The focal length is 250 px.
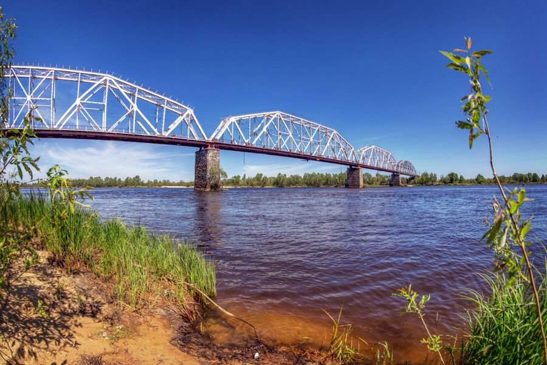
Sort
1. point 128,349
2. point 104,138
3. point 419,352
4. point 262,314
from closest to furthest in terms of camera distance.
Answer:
point 128,349, point 419,352, point 262,314, point 104,138

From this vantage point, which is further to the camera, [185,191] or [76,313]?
[185,191]

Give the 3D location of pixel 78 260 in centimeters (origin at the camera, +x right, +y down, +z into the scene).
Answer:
(-331, 132, 429)

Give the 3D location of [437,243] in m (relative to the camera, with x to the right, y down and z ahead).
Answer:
(6.21, 2.31, 9.56)

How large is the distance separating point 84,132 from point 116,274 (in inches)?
1998

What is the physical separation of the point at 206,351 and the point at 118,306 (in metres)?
1.48

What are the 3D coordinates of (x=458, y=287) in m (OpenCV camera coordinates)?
(4.15, 2.35, 5.68)

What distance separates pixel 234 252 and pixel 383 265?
174 inches

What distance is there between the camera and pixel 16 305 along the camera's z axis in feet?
8.99

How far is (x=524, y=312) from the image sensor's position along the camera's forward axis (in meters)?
2.49

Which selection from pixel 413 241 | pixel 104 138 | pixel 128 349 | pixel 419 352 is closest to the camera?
pixel 128 349

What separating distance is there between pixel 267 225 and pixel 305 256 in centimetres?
567

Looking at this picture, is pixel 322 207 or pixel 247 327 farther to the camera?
pixel 322 207

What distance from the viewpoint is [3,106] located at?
297 centimetres

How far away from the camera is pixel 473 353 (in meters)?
2.61

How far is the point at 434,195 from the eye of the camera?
45.1 m

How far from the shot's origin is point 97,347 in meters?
2.75

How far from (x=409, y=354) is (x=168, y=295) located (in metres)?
3.77

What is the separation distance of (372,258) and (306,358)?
5.07m

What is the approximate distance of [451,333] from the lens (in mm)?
3984

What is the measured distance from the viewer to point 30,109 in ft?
7.60

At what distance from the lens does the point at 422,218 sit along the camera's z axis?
640 inches

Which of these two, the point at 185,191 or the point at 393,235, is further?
the point at 185,191
